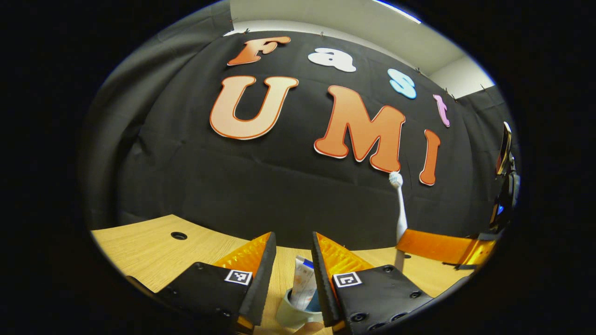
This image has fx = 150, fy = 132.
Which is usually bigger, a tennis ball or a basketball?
A basketball is bigger than a tennis ball.

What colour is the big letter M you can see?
The letter M is orange.

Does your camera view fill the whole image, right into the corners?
No, the view is a rounded fisheye image with black corners around it.

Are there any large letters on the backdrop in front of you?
Yes, there are large letters fixed to the backdrop.

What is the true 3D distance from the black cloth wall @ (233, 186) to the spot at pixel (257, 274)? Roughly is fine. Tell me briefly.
roughly 48 centimeters

